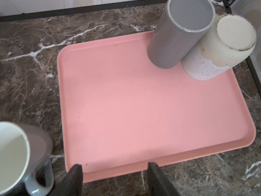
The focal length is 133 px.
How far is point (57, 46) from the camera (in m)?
0.318
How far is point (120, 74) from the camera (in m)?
0.300
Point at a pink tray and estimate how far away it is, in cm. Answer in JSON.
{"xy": [130, 110], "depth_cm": 28.1}
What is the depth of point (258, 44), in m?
0.355
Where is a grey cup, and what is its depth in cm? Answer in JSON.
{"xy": [178, 38], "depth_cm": 21.2}
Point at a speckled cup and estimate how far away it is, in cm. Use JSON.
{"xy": [223, 44], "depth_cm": 21.3}
